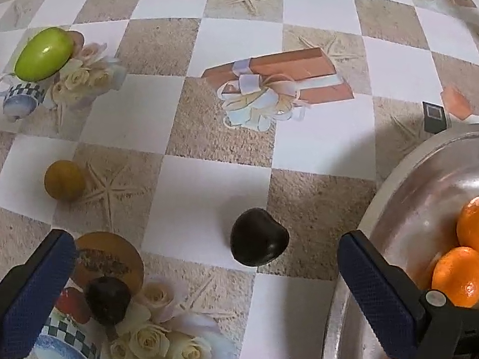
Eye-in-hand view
Prompt: The dark fruit @ (259, 236) — how wide is it in reality? Use cm. Round it. Digits only.
Response: 3

Prompt: closer to camera: the small yellow-brown fruit @ (64, 181) or the dark fruit @ (259, 236)?
Response: dark fruit

Prompt: How far is the metal bowl from me, looking through this camera? Use cm. Round it. Digits only.
Response: 14

